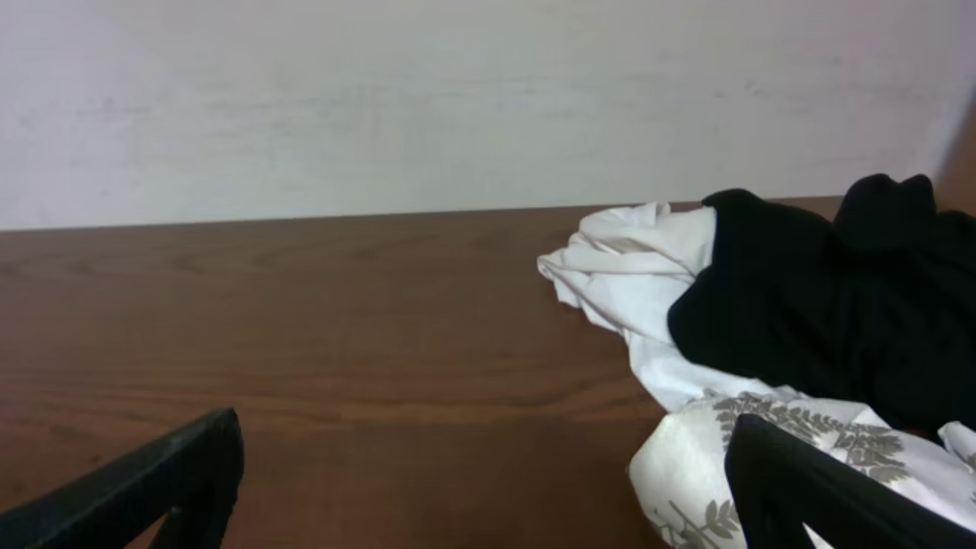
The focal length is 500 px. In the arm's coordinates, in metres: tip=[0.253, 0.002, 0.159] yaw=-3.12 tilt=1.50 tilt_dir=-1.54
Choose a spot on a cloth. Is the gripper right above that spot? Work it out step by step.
Cloth: pixel (679, 481)
Going straight down, the gripper lands: below the picture
Offset right in the picture ≈ 0.082 m
Offset up in the picture ≈ 0.092 m
Picture right, in the arm's axes = (cos(yaw), sin(yaw)) = (cos(-3.12), sin(-3.12)) = (-1.000, -0.022)
Picture up, in the arm's axes = (-sin(yaw), cos(yaw)) = (0.022, -1.000)
Move = offset right · picture right + offset up · picture up = 0.082 · (-1.000, -0.022) + 0.092 · (0.022, -1.000) = (-0.080, -0.094) m
Target = tip + move = (0.253, 0.002) + (-0.080, -0.094) = (0.173, -0.092) m
Length of the move = √((-0.080)² + (-0.094)²) = 0.123 m
Lined up (within 0.02 m)? 0.123 ≥ 0.02, so no
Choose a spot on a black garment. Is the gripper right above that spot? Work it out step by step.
Black garment: pixel (828, 307)
Going straight down, the gripper lands: below the picture
Offset right in the picture ≈ 0.215 m
Offset up in the picture ≈ 0.205 m
Picture right, in the arm's axes = (cos(yaw), sin(yaw)) = (cos(-3.12), sin(-3.12)) = (-1.000, -0.022)
Picture up, in the arm's axes = (-sin(yaw), cos(yaw)) = (0.022, -1.000)
Move = offset right · picture right + offset up · picture up = 0.215 · (-1.000, -0.022) + 0.205 · (0.022, -1.000) = (-0.210, -0.210) m
Target = tip + move = (0.253, 0.002) + (-0.210, -0.210) = (0.043, -0.208) m
Length of the move = √((-0.210)² + (-0.210)²) = 0.297 m
Lined up (within 0.02 m)? 0.297 ≥ 0.02, so no
